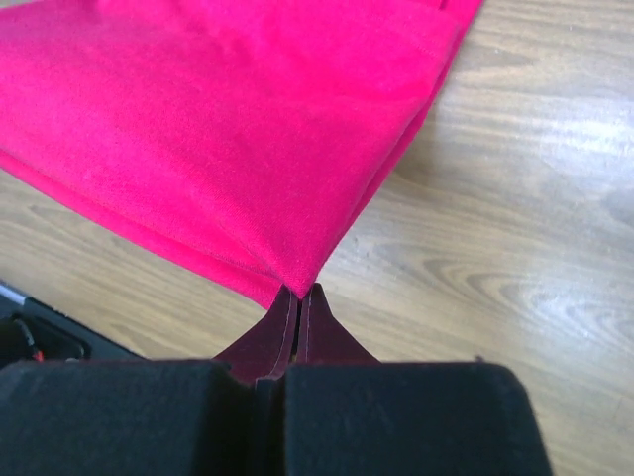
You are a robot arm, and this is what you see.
Pixel (82, 95) and pixel (522, 131): which of them is farther from the lens? Answer: pixel (522, 131)
depth of pixel (118, 355)
Answer in cm. Answer: 40.4 centimeters
Please tell me the depth of pixel (381, 78) as seen from the camera. Answer in cm. Answer: 23.3 centimeters
From where this photo was taken, how far away is pixel (605, 402) in cm? Answer: 24.1 centimeters
Pixel (509, 146) is how far from pixel (133, 118) in cm? Answer: 20.7 centimeters
what is distance of pixel (133, 118) to the camera
Answer in cm. Answer: 15.6 centimeters
